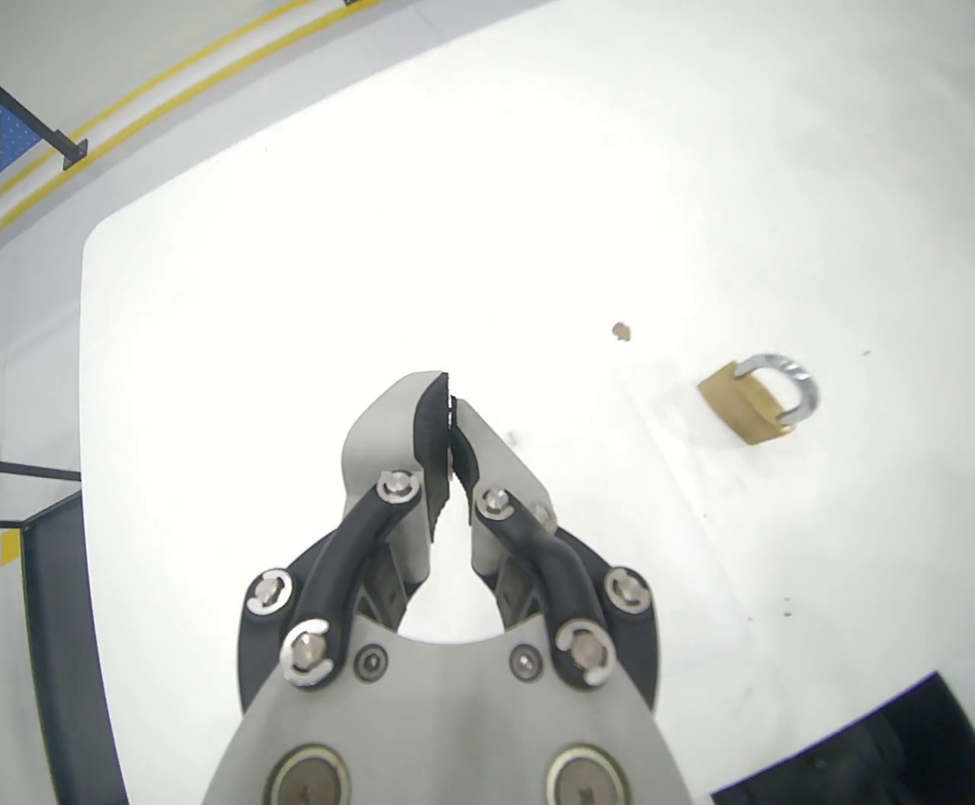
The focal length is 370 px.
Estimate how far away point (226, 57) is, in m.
1.39
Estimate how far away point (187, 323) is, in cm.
28.9
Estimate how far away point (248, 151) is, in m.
0.33
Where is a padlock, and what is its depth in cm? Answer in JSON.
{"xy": [749, 409], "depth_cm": 18.4}
